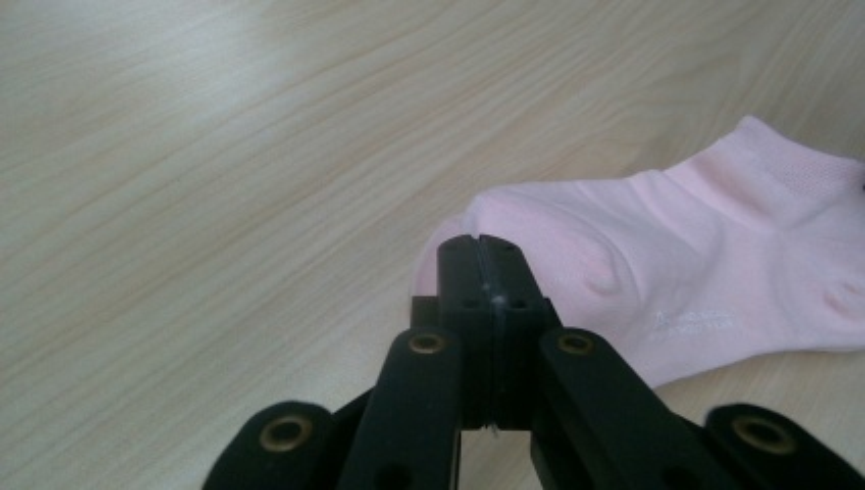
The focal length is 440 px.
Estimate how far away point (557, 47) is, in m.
0.241
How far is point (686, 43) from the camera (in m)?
0.258
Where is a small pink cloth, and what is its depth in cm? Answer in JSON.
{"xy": [694, 260], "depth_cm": 16.4}
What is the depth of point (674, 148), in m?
0.218
